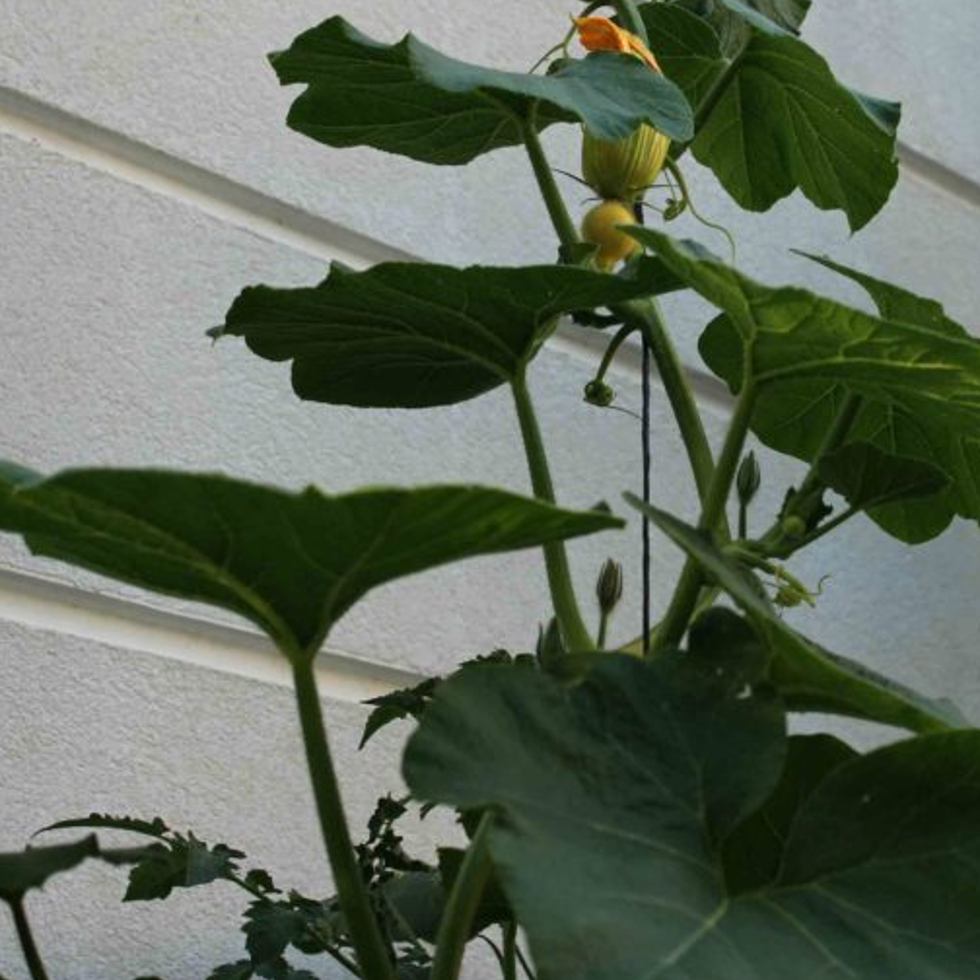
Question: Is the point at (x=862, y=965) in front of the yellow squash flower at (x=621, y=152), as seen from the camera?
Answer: yes

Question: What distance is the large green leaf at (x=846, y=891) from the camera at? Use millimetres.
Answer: 1111 mm

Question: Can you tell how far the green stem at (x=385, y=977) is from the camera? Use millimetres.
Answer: 1152 mm

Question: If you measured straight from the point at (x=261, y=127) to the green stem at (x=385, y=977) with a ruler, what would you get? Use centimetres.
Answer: 84.9 cm

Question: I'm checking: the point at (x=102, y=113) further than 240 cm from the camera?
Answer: no

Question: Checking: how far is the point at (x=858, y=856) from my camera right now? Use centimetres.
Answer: 112.4 cm

